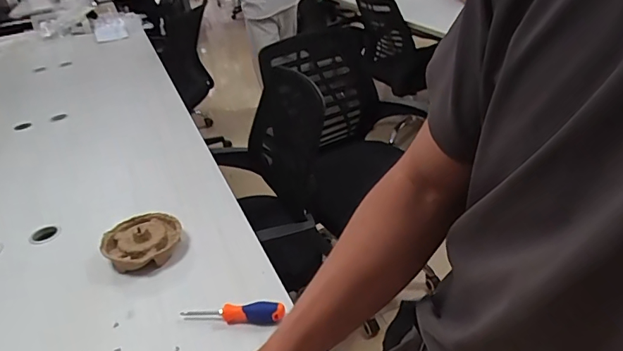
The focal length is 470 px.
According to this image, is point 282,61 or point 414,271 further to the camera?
point 282,61

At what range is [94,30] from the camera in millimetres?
2479

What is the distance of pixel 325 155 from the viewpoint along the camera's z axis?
1.692m

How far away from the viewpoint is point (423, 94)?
8.046 ft

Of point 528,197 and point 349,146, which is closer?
point 528,197

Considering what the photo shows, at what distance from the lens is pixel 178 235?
0.991 meters

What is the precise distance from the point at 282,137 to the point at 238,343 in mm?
845

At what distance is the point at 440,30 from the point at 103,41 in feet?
5.500

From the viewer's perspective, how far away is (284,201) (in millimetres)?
1655

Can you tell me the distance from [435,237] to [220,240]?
25.78 inches

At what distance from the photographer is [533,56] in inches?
11.24

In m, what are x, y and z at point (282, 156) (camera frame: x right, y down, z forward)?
(-0.097, -0.064, 1.555)

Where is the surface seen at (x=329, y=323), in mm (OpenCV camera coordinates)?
(16, 133, 424)

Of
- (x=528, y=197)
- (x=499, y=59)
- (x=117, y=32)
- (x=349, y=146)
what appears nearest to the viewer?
(x=528, y=197)

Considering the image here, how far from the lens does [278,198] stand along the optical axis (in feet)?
5.377

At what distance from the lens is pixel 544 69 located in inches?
11.01

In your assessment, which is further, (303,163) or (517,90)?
(303,163)

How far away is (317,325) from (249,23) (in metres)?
2.141

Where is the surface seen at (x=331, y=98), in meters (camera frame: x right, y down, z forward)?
(0.071, -0.271, 1.657)

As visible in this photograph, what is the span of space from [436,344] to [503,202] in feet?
0.451

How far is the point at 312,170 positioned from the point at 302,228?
52.9cm

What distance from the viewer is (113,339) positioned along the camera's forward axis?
0.810 meters

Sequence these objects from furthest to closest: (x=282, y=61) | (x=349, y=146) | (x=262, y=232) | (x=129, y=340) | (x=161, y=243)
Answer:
(x=349, y=146)
(x=282, y=61)
(x=262, y=232)
(x=161, y=243)
(x=129, y=340)
